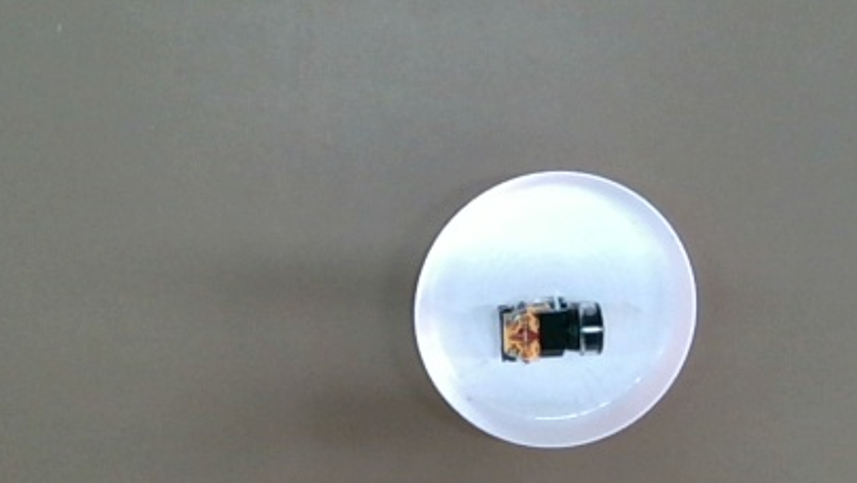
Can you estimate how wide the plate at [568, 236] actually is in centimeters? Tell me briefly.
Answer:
That'd be about 18.6 cm.
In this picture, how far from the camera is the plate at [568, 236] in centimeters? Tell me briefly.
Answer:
Looks like 54.3 cm.
